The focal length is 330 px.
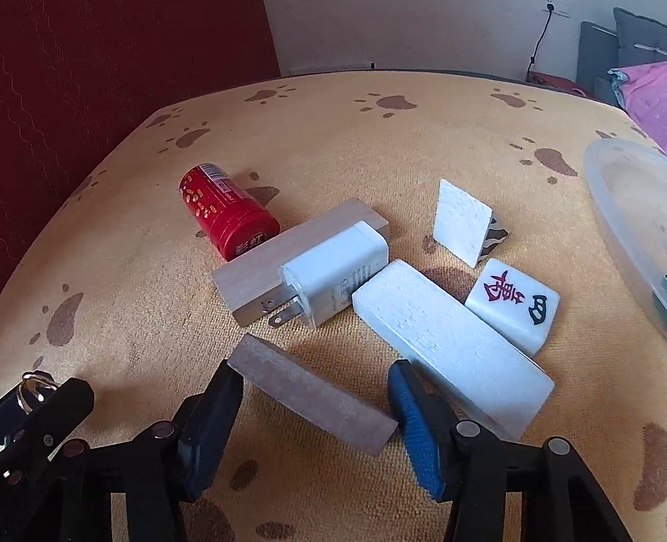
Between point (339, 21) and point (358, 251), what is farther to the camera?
point (339, 21)

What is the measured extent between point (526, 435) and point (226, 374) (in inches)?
4.57

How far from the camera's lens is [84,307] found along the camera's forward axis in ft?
0.55

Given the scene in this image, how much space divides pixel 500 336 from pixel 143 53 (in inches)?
25.50

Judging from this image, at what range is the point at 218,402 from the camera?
3.48 inches

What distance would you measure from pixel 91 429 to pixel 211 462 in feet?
0.33

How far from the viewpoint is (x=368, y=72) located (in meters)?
0.38

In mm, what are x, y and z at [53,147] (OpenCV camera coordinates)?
(-337, -156, 264)

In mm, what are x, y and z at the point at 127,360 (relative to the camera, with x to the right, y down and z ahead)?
(-107, 46, 140)

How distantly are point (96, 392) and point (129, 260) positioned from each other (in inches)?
3.75

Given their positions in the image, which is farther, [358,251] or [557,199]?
[557,199]

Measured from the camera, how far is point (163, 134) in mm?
339

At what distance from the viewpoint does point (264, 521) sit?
9.1 centimetres

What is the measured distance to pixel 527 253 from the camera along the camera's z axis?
15.6 centimetres

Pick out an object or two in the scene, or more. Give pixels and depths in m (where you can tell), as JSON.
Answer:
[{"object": "brown flat block", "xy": [311, 398], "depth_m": 0.094}, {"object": "white foam block", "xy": [453, 348], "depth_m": 0.114}, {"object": "mahjong tile", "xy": [513, 306], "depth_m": 0.118}, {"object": "small white slab", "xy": [463, 222], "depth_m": 0.142}, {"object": "clear plastic tub", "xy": [653, 227]}, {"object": "white charger plug", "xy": [332, 280], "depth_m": 0.126}]

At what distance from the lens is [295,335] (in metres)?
0.14

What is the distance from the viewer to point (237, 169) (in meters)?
0.24

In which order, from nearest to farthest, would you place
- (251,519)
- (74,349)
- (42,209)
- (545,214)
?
(251,519), (74,349), (545,214), (42,209)
